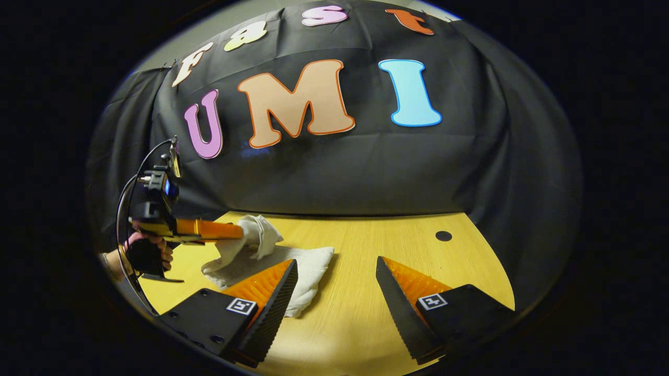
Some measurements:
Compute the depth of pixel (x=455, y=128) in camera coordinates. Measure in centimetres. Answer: 40.9 cm
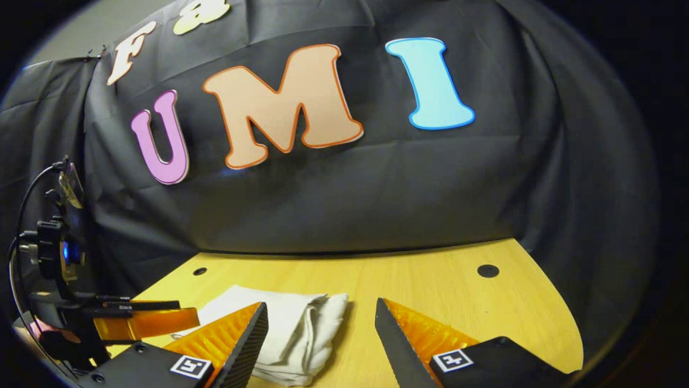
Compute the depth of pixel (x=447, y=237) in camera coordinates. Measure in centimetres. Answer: 57.4 cm
